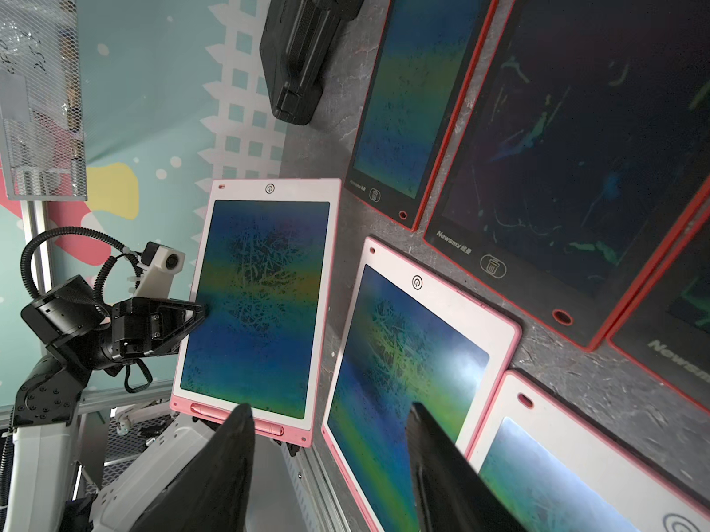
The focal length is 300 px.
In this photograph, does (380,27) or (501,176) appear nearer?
(501,176)

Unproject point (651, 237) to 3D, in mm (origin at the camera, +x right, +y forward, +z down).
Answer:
(149, 163, -14)

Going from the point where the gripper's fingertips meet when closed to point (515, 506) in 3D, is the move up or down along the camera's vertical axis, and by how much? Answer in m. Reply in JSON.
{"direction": "down", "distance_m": 0.106}

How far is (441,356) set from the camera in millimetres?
271

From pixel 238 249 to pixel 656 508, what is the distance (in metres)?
0.391

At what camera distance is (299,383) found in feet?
1.039

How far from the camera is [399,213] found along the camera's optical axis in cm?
31.2

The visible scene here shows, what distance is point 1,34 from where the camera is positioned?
0.320m

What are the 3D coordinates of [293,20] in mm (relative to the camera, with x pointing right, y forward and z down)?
(-84, 389, -311)

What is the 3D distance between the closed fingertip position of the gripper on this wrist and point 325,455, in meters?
0.407

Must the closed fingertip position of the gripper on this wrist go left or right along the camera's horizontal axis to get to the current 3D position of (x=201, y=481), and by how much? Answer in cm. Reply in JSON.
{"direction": "left", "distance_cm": 2.6}

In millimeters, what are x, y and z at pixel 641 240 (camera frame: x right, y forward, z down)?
(147, 166, -13)

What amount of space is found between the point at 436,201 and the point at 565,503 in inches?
8.46

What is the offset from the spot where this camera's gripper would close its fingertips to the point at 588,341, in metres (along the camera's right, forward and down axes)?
(0.141, 0.089, -0.008)

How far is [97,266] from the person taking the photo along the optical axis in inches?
22.97

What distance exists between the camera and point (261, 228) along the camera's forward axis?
0.369 m

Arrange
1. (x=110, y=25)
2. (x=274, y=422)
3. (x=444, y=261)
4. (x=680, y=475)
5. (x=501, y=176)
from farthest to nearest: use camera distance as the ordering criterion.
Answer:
(x=110, y=25)
(x=274, y=422)
(x=444, y=261)
(x=501, y=176)
(x=680, y=475)

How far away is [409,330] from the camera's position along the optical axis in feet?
0.991

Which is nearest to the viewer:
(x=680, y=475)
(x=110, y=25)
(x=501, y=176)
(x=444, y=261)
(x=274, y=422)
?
(x=680, y=475)

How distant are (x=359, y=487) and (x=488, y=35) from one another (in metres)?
0.446

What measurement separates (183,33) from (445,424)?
26.88 inches

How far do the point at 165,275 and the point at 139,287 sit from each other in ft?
0.112

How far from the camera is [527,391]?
21.1cm

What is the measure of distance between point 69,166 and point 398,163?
0.470 meters

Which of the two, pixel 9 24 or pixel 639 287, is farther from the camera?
pixel 9 24

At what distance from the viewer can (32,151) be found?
372 mm
